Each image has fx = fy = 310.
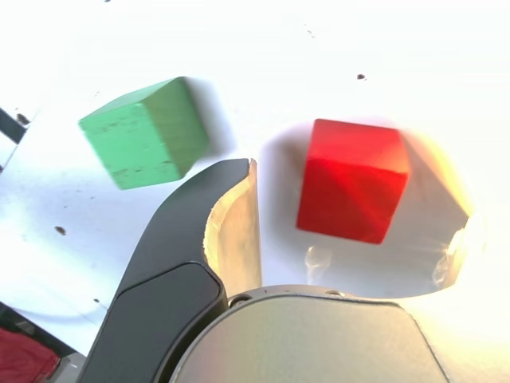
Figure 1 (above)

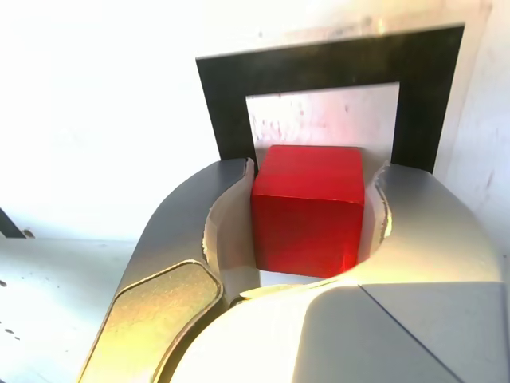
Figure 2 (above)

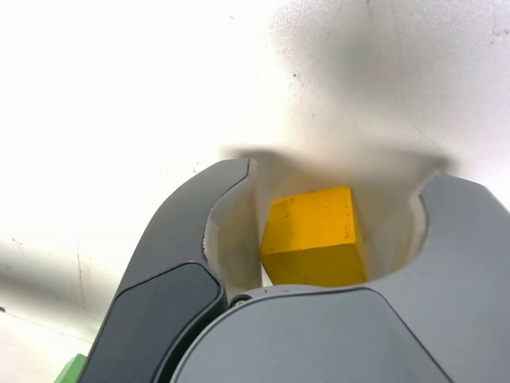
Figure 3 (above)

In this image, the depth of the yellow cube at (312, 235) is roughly 126 millimetres.
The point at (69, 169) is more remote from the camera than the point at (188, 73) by 46 millimetres.
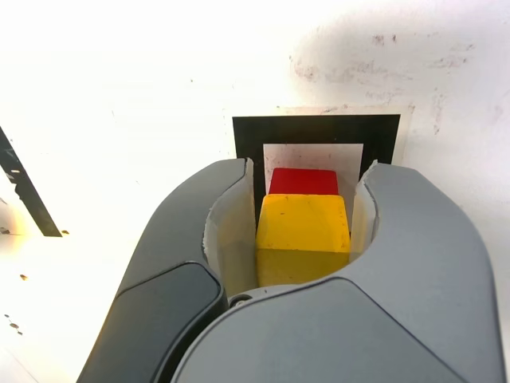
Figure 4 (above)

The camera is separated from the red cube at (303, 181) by 193 millimetres.
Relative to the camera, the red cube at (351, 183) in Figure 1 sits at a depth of 122 millimetres.
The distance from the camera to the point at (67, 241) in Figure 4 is 283 millimetres.
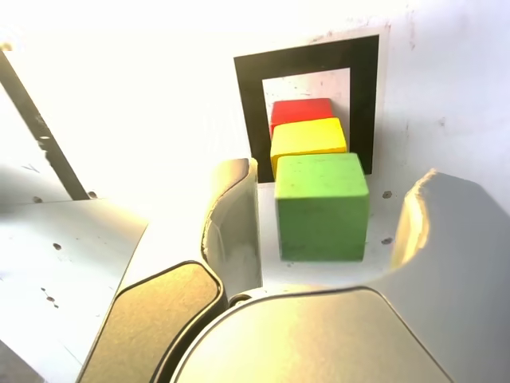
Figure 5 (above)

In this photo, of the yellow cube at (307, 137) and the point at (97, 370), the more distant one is the yellow cube at (307, 137).
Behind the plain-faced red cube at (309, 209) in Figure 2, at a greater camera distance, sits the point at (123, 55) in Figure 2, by 22 millimetres.
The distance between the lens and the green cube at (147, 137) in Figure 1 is 137 millimetres.
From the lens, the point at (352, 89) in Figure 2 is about 123 millimetres away.
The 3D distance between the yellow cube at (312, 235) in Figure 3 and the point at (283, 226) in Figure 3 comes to 15 millimetres.
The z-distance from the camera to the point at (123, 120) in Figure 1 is 135 millimetres.
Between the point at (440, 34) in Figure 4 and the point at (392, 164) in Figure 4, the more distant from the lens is the point at (392, 164) in Figure 4.
